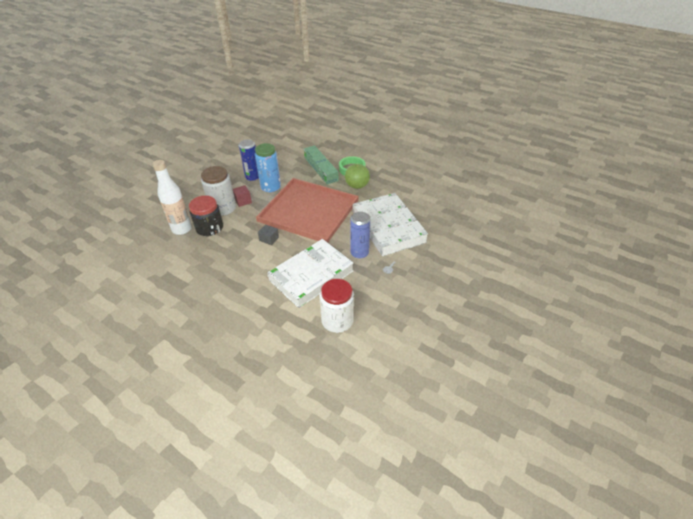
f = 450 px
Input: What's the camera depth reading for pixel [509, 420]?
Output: 93 centimetres.
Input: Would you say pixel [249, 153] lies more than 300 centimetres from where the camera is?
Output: Nope.
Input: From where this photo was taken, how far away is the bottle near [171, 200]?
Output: 125 centimetres.
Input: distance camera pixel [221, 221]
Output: 133 centimetres.
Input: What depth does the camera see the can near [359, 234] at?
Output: 120 centimetres.
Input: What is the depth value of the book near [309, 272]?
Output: 119 centimetres.
